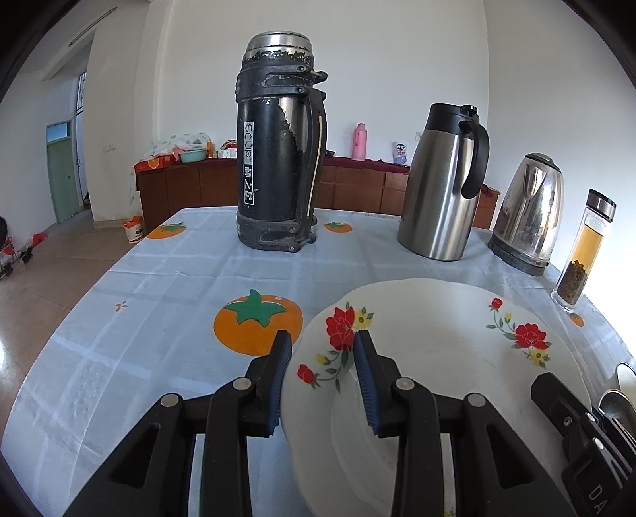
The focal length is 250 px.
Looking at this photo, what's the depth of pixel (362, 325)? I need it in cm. 13.7cm.
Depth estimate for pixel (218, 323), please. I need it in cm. 22.4cm.
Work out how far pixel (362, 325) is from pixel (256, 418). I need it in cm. 8.7cm.
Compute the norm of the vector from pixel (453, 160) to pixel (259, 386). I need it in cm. 37.7cm.
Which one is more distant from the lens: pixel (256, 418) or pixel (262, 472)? Pixel (262, 472).
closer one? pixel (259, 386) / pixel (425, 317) Pixel (259, 386).
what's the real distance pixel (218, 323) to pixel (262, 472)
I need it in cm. 14.9cm.
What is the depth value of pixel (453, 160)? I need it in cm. 29.9cm.
